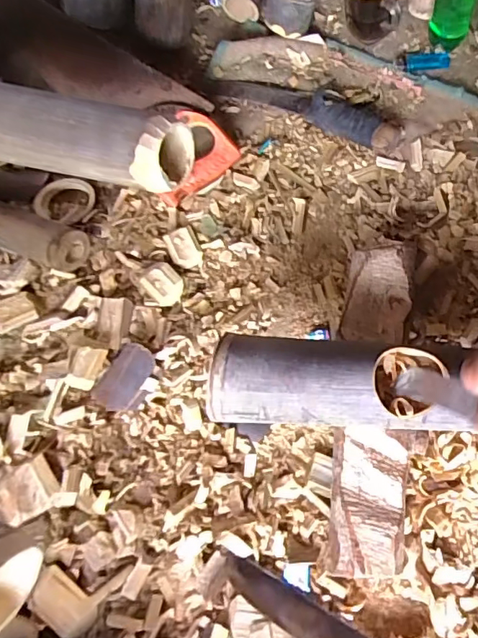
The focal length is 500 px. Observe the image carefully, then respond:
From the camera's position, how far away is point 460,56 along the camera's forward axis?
63.0cm

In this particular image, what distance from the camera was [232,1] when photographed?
2.276ft

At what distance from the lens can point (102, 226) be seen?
0.67m

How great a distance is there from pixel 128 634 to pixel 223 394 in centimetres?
24.3

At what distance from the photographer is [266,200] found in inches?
25.16

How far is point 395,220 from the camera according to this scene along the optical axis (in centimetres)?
57.6

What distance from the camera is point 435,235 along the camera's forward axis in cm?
57.0

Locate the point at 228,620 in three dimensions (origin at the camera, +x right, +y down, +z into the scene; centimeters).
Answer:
(0.4, 27.2, 51.9)

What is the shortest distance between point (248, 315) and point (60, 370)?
20.4 cm

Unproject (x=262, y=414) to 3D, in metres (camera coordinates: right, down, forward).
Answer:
(0.030, 0.079, 0.465)

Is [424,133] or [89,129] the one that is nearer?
[89,129]

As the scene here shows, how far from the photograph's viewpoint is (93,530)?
573 mm

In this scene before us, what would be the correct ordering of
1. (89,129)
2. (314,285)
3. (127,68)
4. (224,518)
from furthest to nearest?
(127,68) > (314,285) > (224,518) > (89,129)

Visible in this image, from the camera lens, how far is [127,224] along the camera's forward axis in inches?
26.36

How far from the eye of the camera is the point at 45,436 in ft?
2.04

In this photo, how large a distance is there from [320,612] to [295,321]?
0.29 metres

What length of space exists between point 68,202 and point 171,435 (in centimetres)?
33.6

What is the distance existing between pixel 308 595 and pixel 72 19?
720 millimetres

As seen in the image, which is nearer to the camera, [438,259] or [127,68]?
[438,259]

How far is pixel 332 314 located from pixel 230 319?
0.387 feet

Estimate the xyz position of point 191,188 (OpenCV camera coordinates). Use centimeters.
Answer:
(-4.9, -17.1, 65.4)

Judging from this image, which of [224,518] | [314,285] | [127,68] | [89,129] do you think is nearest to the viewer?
[89,129]

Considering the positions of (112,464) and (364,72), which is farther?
(364,72)
